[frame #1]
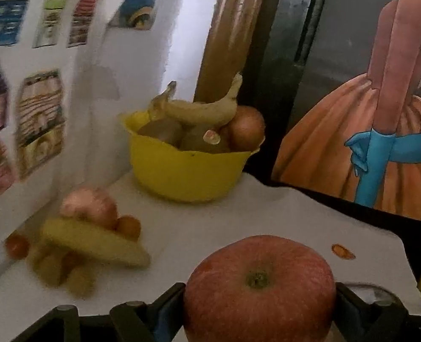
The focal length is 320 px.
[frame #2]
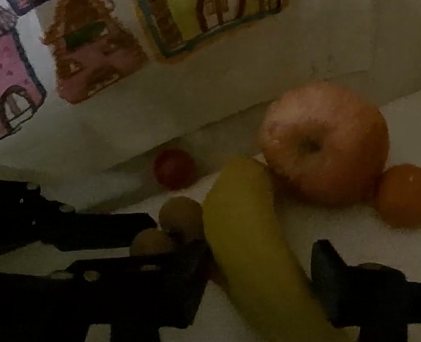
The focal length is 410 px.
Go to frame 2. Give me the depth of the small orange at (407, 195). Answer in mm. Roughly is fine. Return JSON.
{"estimate_mm": 186}
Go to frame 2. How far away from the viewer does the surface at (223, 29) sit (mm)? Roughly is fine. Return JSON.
{"estimate_mm": 213}
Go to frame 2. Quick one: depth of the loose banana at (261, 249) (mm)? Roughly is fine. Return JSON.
{"estimate_mm": 127}
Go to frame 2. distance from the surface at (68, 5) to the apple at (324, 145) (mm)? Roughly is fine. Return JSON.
{"estimate_mm": 144}
